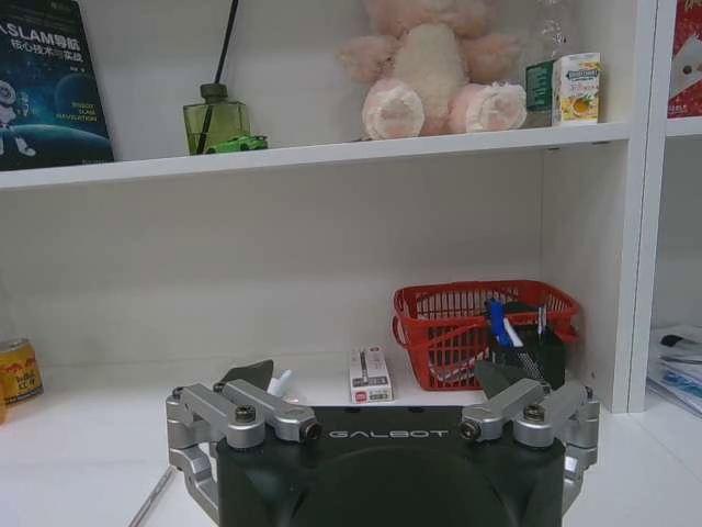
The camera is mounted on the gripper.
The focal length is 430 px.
Operator: What's the spatial distance between the point at (657, 321) and the basket at (483, 331)? Round it.
Robot: About 0.39 m
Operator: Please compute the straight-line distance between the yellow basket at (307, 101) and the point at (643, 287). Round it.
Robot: The camera can't see the yellow basket from here.
